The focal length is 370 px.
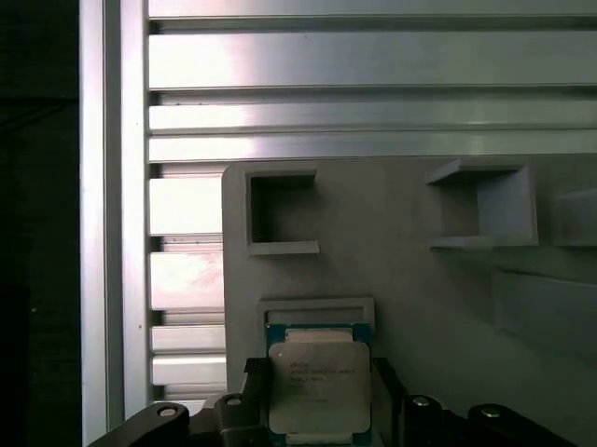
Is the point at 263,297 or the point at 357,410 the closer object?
the point at 357,410

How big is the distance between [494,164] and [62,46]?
1.278 metres

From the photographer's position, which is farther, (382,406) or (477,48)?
(477,48)

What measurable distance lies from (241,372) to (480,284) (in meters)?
0.134

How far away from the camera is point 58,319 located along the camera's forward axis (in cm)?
102.3

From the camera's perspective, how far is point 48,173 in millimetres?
1043

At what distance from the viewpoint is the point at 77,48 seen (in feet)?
3.464

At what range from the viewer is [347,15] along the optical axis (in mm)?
205

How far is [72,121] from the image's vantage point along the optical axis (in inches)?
41.32

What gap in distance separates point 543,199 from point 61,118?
121.1 centimetres

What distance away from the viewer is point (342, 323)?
0.180m

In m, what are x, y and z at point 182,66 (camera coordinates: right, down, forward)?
(-0.063, -0.089, 0.203)

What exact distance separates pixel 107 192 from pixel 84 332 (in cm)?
7.7

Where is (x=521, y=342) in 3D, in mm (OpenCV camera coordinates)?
(120, 61, 195)

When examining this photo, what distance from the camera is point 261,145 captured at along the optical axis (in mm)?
203

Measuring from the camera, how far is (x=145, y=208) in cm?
20.1

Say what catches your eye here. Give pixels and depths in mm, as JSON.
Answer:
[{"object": "cpu", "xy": [318, 384], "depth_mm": 151}, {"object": "grey tray", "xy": [449, 307], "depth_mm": 195}]

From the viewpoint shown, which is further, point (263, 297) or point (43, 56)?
point (43, 56)
